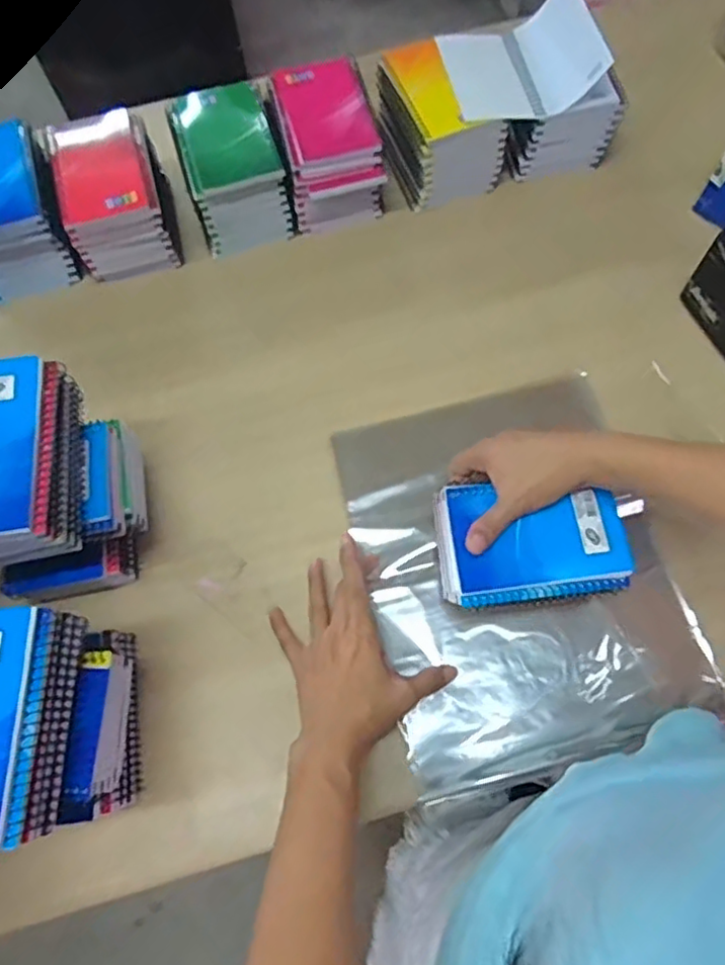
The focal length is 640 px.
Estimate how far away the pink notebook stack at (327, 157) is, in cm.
68.1
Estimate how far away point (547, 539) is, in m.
0.476
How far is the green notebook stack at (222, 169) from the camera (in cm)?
68.1
